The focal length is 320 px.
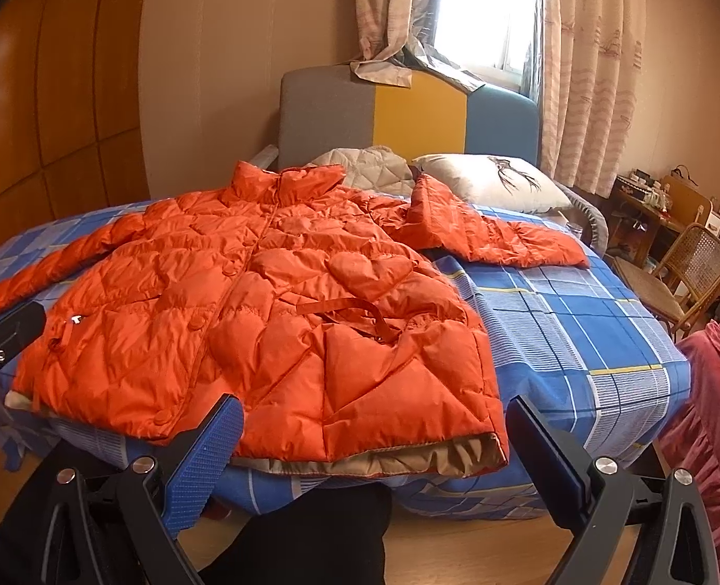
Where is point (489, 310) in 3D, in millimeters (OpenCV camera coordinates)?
(153, 20, 358)

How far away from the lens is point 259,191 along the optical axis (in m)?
0.569

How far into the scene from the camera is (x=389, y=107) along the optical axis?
1121 millimetres

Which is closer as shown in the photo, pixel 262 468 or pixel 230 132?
pixel 262 468

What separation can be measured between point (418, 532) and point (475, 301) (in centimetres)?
57.8

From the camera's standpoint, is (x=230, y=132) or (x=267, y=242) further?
(x=230, y=132)

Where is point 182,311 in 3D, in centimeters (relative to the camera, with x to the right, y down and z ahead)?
(-17.4, 1.7, 28.1)

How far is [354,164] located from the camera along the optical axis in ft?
3.414

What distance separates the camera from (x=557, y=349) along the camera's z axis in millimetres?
323

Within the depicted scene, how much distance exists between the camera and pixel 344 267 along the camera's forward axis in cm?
36.3

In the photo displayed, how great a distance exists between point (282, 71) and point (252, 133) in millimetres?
354

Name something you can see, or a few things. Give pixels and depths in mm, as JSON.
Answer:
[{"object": "bed", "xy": [583, 326], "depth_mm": 364}]

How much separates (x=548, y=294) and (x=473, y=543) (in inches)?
23.46

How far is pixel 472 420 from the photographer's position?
18.7 centimetres

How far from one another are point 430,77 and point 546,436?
54.78 inches

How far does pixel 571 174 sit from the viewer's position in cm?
130.7

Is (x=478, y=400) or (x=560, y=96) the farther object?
(x=560, y=96)

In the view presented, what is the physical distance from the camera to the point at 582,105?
3.562 feet
